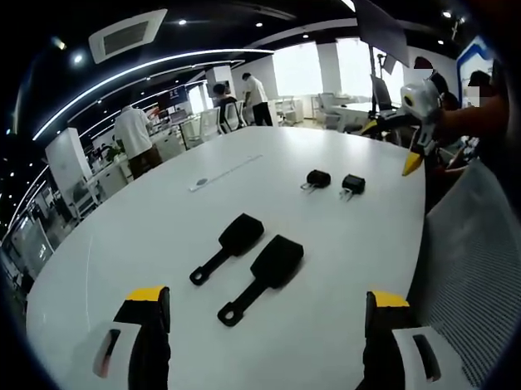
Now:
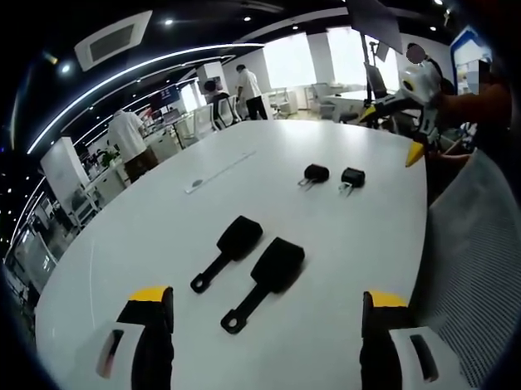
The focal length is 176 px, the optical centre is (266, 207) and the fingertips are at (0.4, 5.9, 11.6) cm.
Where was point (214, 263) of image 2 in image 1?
[215, 257]
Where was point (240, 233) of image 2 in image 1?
[242, 230]
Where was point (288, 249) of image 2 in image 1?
[288, 246]
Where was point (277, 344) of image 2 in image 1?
[273, 338]
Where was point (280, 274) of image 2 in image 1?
[279, 270]
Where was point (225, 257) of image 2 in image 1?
[226, 252]
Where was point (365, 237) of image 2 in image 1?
[363, 240]
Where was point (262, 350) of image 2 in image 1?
[257, 343]
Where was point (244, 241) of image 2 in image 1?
[245, 237]
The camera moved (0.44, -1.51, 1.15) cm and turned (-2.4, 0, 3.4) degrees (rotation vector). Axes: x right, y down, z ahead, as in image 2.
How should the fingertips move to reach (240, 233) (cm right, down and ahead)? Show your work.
In image 1: (242, 230)
Lens distortion: small
Without the rotation = (242, 230) rotated by (2.4, 0, -3.4) degrees = (243, 224)
Disparity in y = 224 − 233 = -9 px, too small to triangulate
Depth ≈ 29.1 cm
Right of the camera = (x − centre x) × depth / focal length = (240 − 266) × 29.1 / 176 = -4.3 cm
Down from the camera = (y − centre y) × depth / focal length = (233 − 207) × 29.1 / 176 = 4.3 cm
Offset = (right, down, depth) − fingertips = (-4.3, 4.3, 29.1) − (0.4, 5.9, 11.6) = (-4.7, -1.6, 17.5) cm
Between the fingers? no
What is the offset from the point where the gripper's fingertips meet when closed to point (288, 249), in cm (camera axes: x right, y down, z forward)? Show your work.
In image 1: (288, 246)
Lens distortion: small
Without the rotation = (288, 246) rotated by (2.4, 0, -3.4) degrees = (290, 237)
Disparity in y = 237 − 249 = -12 px
Pixels from centre = 237 − 207 = 30 px
Depth = (focal length × move down − pixels from centre × move ahead) / disparity = (176 × (-1.51) − 30 × 1.15) / (-12) = (-265.76 − 34.5) / (-12) = -300.26 / (-12) = 25.0 cm
Right of the camera ≈ 3.2 cm
Down from the camera ≈ 6.1 cm
Offset = (right, down, depth) − fingertips = (3.2, 6.1, 25.0) − (0.4, 5.9, 11.6) = (2.8, 0.2, 13.4) cm
Between the fingers? no
